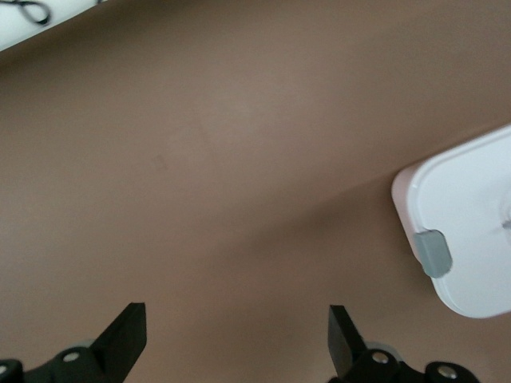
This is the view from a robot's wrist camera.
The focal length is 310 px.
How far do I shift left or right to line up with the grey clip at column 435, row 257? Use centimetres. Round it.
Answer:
25 centimetres right
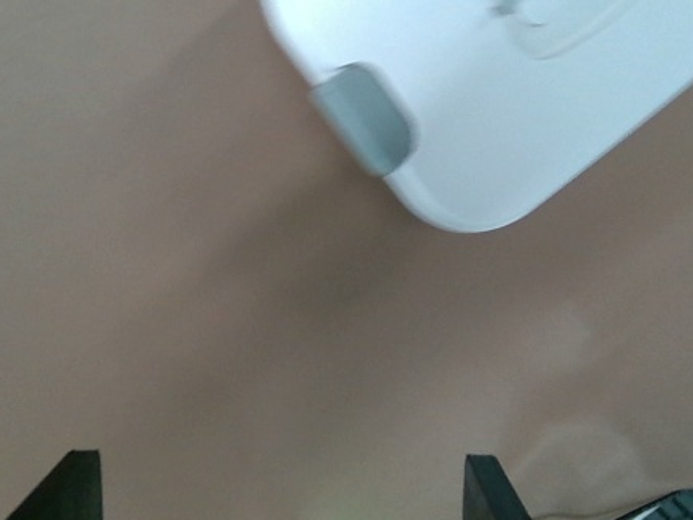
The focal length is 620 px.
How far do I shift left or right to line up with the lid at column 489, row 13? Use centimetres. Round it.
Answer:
10 centimetres right
